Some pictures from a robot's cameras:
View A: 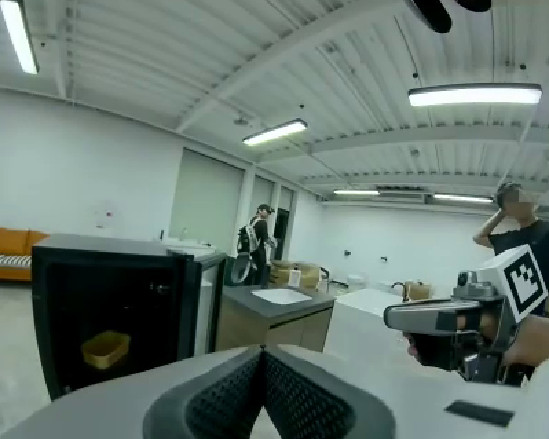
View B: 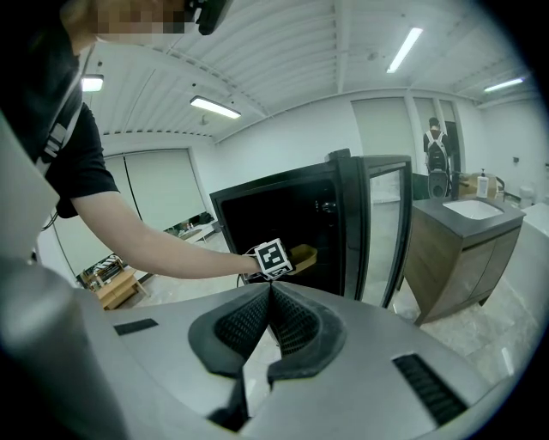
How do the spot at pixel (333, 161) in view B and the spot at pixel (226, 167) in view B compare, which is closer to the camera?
the spot at pixel (333, 161) in view B
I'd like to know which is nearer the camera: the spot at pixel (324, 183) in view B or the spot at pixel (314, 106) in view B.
the spot at pixel (324, 183) in view B
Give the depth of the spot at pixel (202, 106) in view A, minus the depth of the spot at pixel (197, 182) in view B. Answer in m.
-0.70 m
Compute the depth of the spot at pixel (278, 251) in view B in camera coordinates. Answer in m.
0.31 m
